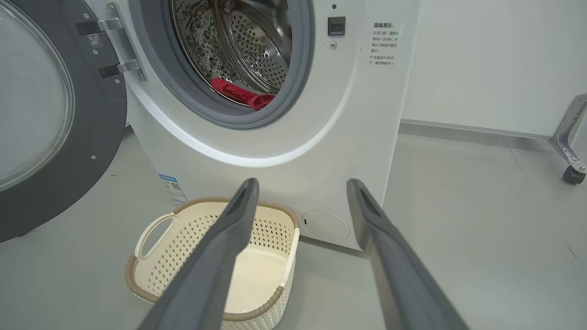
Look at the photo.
front-most of pixel (x=191, y=239), pixel (x=525, y=101)	Pixel (x=191, y=239).
pixel (x=262, y=156) distance from pixel (x=490, y=287)	52 cm.
pixel (x=527, y=33) z-depth	59 cm.
larger camera distance pixel (x=85, y=277) or pixel (x=383, y=241)	Pixel (x=85, y=277).
lens-to-pixel (x=490, y=287) distance	43 cm.
pixel (x=262, y=156) distance to camera	44 cm.
est. distance pixel (x=85, y=277) to pixel (x=191, y=239)	28 cm.
